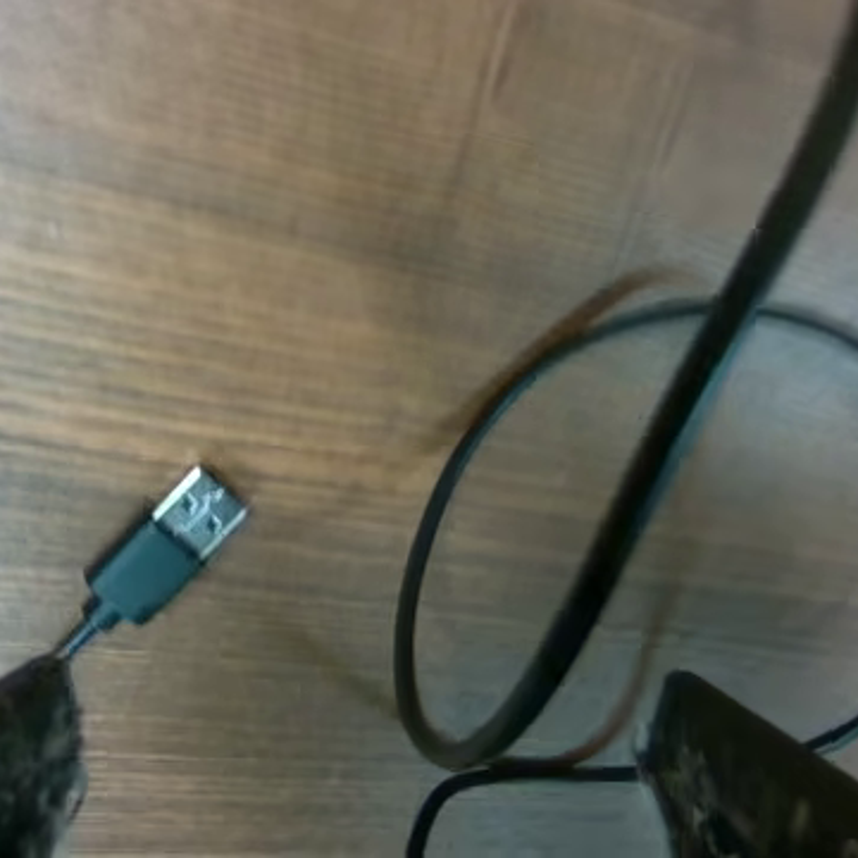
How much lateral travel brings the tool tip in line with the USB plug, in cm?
left: 4.0 centimetres
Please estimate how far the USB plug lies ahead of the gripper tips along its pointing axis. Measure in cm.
4.8 centimetres
